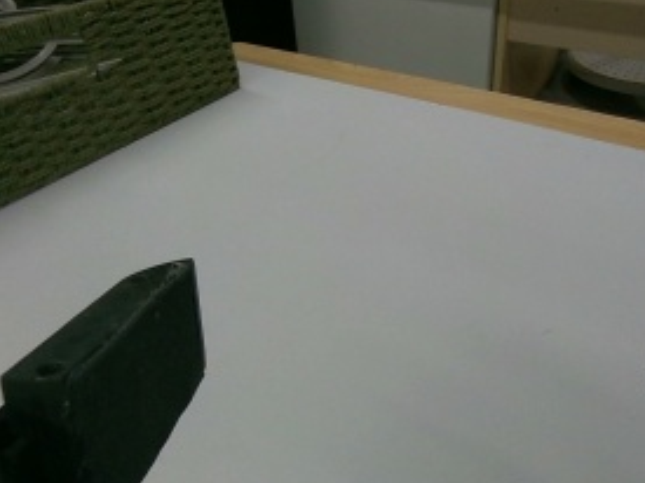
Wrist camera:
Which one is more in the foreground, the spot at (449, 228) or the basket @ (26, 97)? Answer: spot at (449, 228)
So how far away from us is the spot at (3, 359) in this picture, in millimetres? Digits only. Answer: 300
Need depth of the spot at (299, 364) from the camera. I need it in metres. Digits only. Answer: 0.267
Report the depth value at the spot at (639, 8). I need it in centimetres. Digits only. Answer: 117.3
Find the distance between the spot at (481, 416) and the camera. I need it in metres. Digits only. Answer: 0.228
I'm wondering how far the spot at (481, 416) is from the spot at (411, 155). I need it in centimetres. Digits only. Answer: 24.4
